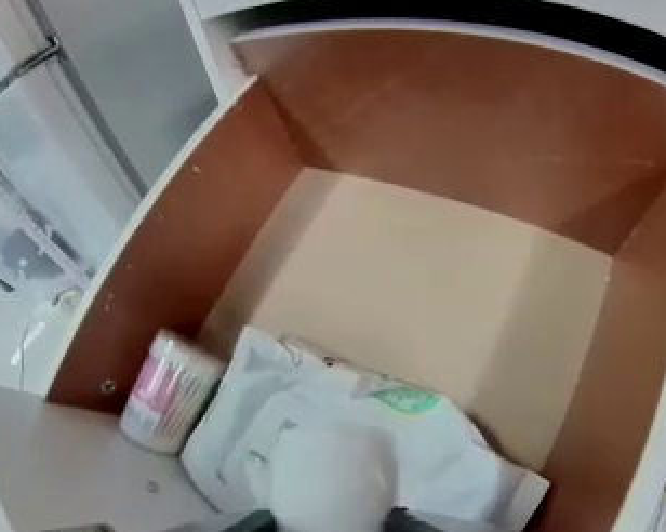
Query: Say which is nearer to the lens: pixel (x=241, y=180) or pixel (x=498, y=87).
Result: pixel (x=498, y=87)
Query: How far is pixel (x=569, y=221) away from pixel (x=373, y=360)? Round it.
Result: approximately 17 centimeters
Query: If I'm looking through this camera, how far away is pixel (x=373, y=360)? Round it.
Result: approximately 21 centimeters
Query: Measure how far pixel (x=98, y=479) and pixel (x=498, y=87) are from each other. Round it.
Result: approximately 30 centimeters
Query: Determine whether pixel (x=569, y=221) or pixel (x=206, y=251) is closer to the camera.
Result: pixel (x=569, y=221)
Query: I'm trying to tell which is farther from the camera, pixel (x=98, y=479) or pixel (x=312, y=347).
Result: pixel (x=312, y=347)
